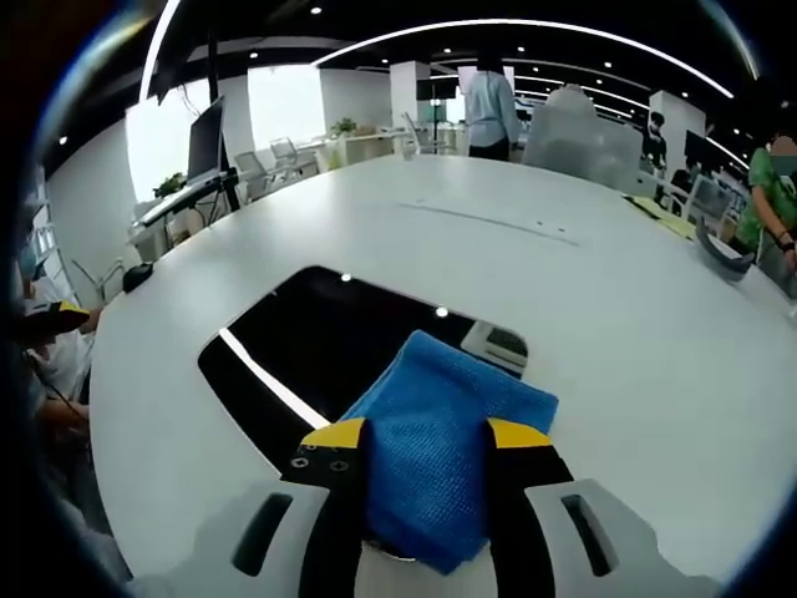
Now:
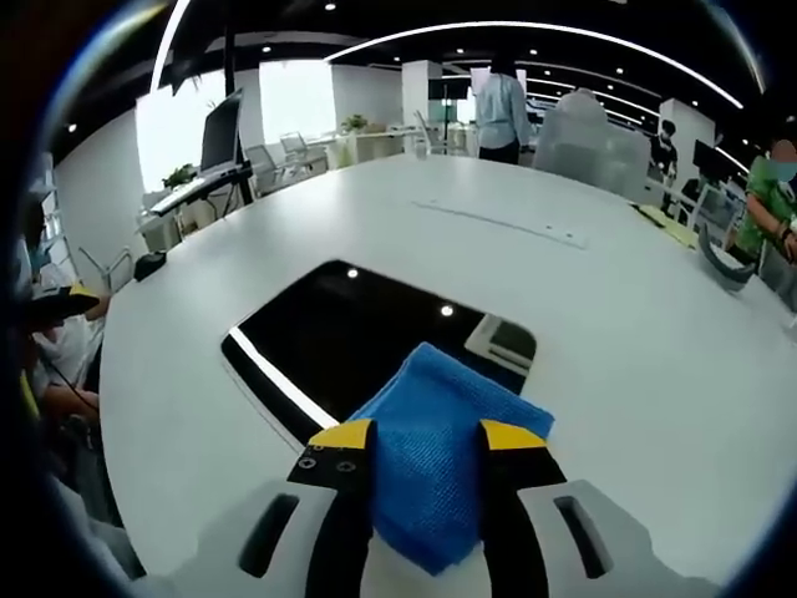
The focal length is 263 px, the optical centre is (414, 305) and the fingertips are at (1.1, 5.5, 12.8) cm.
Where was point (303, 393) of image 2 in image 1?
[295, 394]
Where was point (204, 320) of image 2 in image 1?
[190, 329]
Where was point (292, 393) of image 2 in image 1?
[283, 394]
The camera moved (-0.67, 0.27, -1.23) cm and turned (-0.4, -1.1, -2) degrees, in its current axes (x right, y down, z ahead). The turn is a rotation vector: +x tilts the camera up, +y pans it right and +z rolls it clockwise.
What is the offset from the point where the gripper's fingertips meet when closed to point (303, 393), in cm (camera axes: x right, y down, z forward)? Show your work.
Same point in image 1: (295, 394)
Lens distortion: too large to triangulate
Estimated depth ~ 15.7 cm
Right of the camera ~ -7.4 cm
Down from the camera ~ 5.9 cm
Offset = (right, down, depth) - fingertips = (-7.4, 5.9, 15.7) - (1.1, 5.5, 12.8) = (-8.5, 0.4, 2.9) cm
Between the fingers? no
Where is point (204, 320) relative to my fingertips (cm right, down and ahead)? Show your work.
Same point in image 1: (190, 329)
Lens distortion: too large to triangulate
Estimated depth ~ 22.1 cm
Right of the camera ~ -23.1 cm
Down from the camera ~ 1.7 cm
Offset = (right, down, depth) - fingertips = (-23.1, 1.7, 22.1) - (1.1, 5.5, 12.8) = (-24.2, -3.8, 9.3) cm
Between the fingers? no
